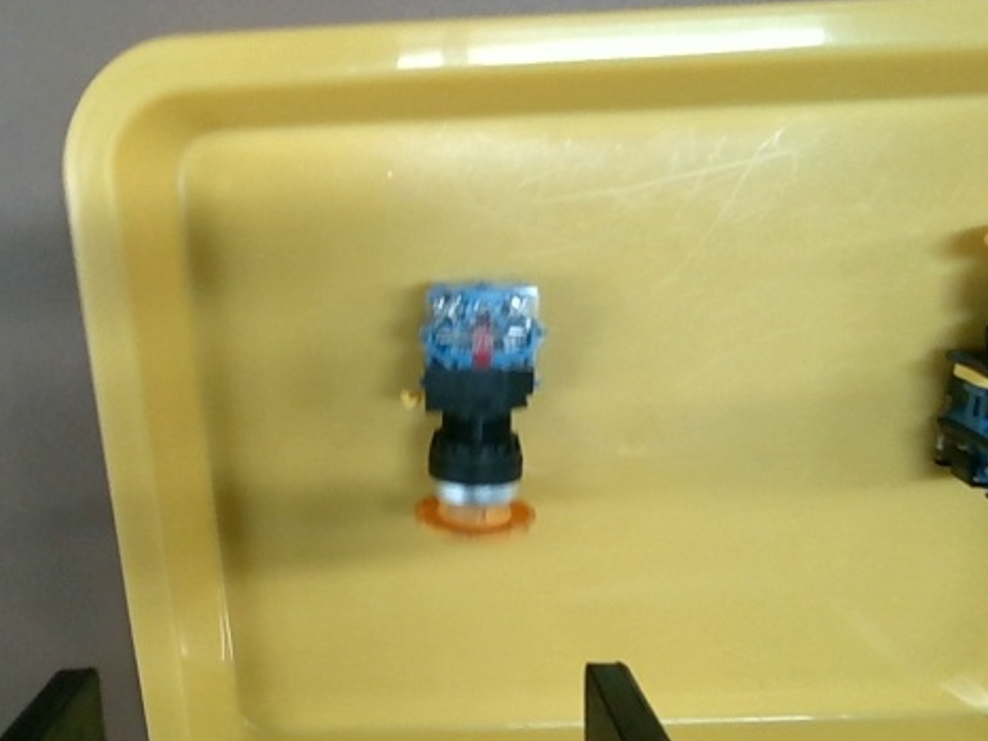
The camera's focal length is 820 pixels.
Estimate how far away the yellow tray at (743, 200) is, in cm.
26.2
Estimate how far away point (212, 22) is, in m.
0.241
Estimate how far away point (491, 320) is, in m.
0.234
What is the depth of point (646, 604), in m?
0.288
